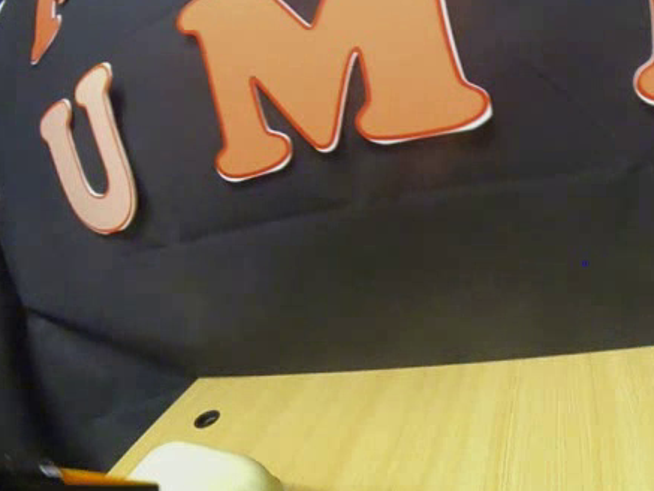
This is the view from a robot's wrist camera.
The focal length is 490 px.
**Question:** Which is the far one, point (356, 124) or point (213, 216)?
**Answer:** Point (213, 216).

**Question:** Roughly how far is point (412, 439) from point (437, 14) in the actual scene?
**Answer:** 55.4 centimeters.

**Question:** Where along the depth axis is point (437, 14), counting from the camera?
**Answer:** 44.1 centimeters.

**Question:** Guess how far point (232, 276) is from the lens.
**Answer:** 71.8 centimeters.

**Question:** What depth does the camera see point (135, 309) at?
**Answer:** 85.2 centimeters.

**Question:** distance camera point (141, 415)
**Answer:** 95.3 centimeters.

